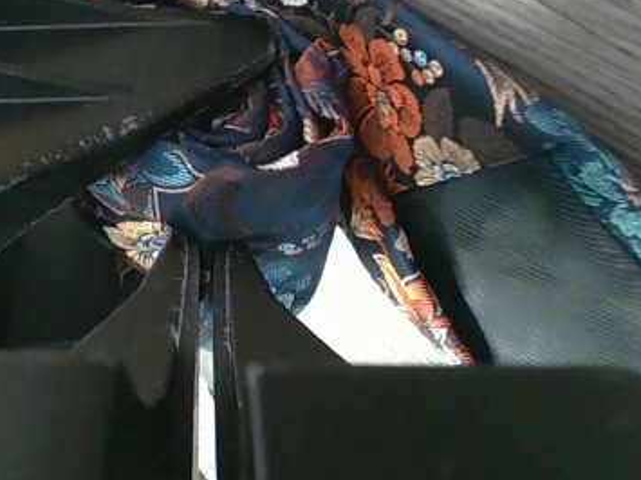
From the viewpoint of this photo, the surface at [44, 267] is 7 inches away.
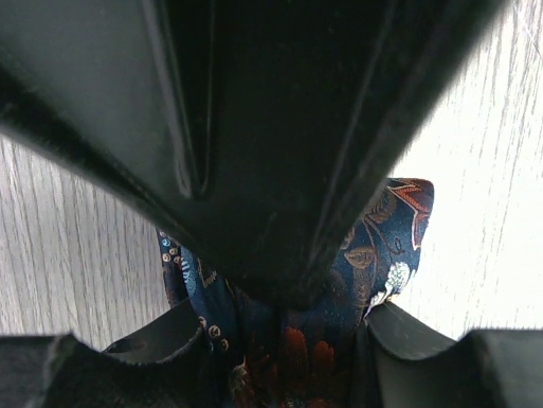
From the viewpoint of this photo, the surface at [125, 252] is 6 inches away.
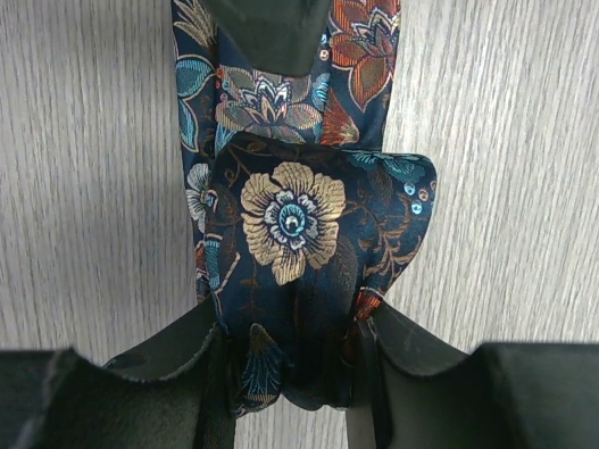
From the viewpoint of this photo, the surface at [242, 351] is 4 inches away.
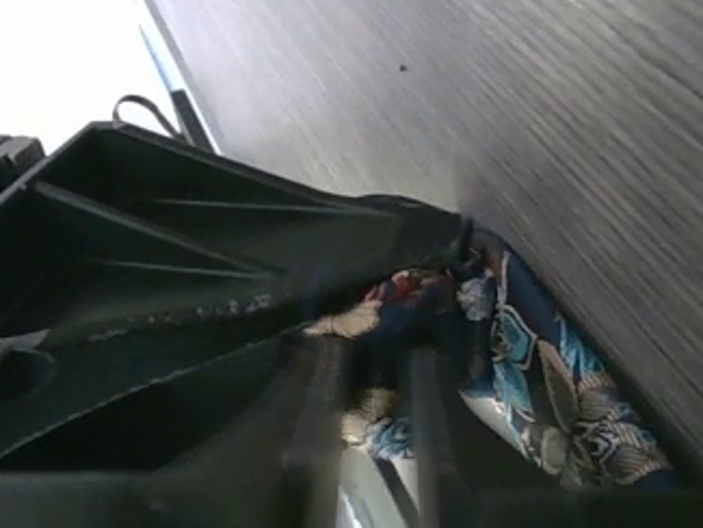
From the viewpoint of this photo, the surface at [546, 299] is 5 inches away.
